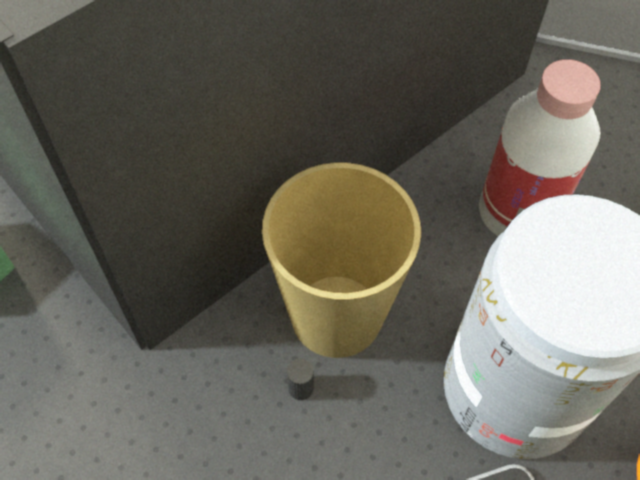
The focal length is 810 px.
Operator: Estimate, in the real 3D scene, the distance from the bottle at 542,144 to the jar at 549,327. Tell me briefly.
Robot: I get 5.7 inches.
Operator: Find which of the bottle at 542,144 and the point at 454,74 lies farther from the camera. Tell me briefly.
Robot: The point at 454,74, it's more distant.
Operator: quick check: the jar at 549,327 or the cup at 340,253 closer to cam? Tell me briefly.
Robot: Closer: the jar
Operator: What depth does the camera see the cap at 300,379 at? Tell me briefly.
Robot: Its depth is about 17.6 inches.
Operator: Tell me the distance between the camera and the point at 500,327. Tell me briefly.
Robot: That's 13.8 inches.
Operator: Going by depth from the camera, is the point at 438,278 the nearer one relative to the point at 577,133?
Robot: No
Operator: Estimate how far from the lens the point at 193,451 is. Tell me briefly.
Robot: 17.9 inches.
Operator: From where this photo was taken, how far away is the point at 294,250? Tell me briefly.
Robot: Depth: 18.1 inches.
